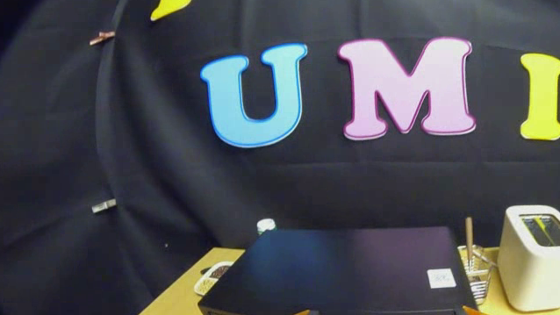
viewer distance to the surface at 459,165 (centimeters): 73.7
closer to camera (the surface at 308,224 vs the surface at 490,120): surface at 490,120
the surface at 524,207 depth (centimeters): 38.0
3D distance between the surface at 490,120 and the surface at 308,224 (centimeters): 69.8
the surface at 424,202 z-depth (centimeters): 78.8
the surface at 320,90 z-depth (centimeters): 85.3
the surface at 545,201 observed depth (centimeters): 63.8
